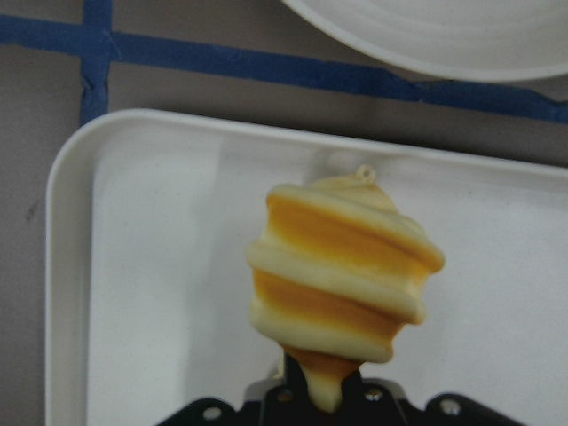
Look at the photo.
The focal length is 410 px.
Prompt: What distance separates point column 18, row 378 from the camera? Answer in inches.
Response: It's roughly 6.8 in from the lens.

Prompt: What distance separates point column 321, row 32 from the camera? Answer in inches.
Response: It's roughly 5.7 in from the lens.

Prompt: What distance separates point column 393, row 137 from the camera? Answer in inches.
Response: It's roughly 6.0 in from the lens.

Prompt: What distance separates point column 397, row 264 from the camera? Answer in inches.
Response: It's roughly 4.6 in from the lens.

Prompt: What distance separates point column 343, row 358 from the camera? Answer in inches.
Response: It's roughly 4.7 in from the lens.

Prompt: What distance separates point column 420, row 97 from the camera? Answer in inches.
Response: It's roughly 5.8 in from the lens.

